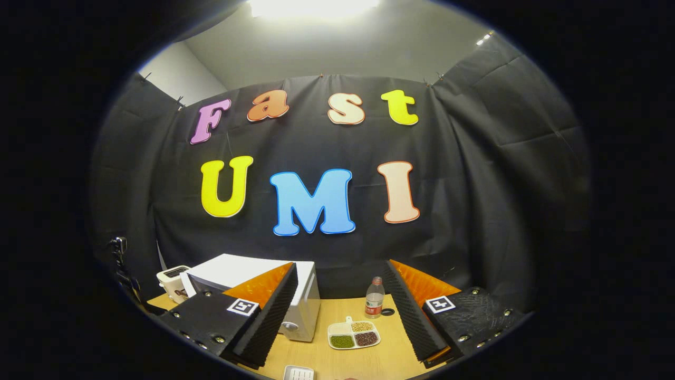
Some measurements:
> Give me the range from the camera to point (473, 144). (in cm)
58.1
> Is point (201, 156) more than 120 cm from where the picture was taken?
No.
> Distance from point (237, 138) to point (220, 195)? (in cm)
31.9
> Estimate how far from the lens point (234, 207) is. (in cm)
63.0
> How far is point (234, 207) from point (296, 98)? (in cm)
66.9
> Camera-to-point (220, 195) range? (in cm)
63.2
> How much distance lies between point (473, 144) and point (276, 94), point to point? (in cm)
104.9
